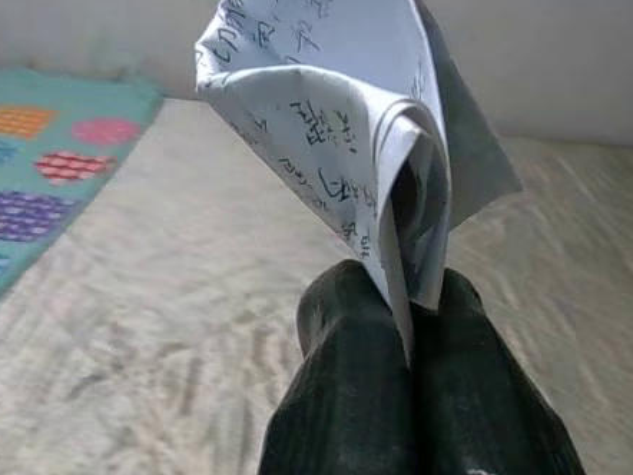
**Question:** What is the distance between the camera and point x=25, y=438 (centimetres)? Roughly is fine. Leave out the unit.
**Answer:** 53

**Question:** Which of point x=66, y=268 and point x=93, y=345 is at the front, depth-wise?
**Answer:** point x=93, y=345

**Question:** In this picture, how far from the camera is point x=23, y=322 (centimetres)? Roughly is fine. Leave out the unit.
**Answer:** 67

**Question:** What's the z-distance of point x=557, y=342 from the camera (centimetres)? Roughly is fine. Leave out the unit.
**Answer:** 71

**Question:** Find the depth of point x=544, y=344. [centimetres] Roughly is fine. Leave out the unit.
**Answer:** 71

